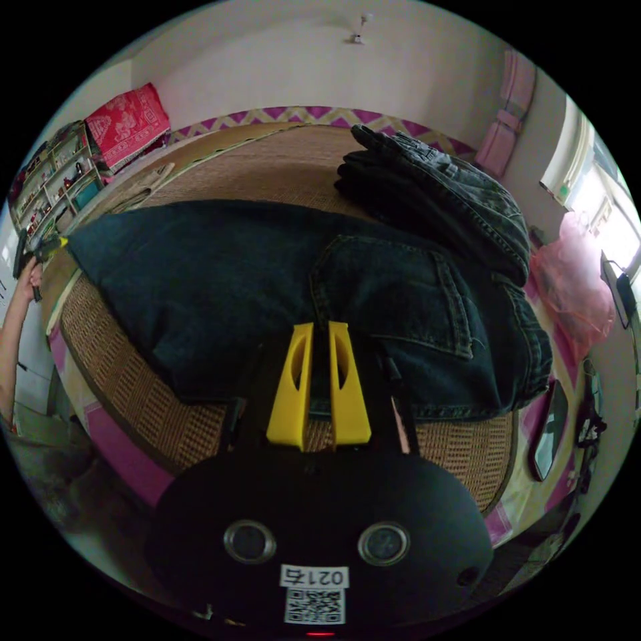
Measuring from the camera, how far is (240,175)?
387mm

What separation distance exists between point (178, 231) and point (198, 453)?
0.323 metres

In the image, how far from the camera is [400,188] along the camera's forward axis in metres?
0.252

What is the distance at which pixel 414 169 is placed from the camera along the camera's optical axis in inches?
8.43

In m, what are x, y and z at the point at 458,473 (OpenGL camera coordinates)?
(0.139, -0.150, -0.135)

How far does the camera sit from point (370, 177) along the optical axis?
272 mm

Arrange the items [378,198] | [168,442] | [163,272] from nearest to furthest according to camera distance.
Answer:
1. [168,442]
2. [163,272]
3. [378,198]

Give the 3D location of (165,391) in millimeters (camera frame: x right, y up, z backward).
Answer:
(-173, -68, -158)

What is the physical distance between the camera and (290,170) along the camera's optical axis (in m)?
0.408

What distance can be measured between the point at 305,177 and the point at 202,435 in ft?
1.745

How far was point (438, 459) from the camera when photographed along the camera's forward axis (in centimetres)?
14.4

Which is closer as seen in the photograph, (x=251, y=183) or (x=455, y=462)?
(x=455, y=462)

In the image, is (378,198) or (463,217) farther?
(378,198)

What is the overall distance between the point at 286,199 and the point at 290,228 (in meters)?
0.159

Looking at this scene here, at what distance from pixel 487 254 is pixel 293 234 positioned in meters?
0.289

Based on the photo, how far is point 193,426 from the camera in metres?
0.147

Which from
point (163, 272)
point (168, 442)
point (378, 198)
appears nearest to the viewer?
point (168, 442)

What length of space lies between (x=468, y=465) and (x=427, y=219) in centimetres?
34.6

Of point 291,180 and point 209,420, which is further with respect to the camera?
point 291,180

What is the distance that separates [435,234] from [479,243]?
0.072m

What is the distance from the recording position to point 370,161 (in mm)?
254

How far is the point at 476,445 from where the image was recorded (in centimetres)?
14.9

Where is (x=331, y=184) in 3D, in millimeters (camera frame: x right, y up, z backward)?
(16, 332, -371)
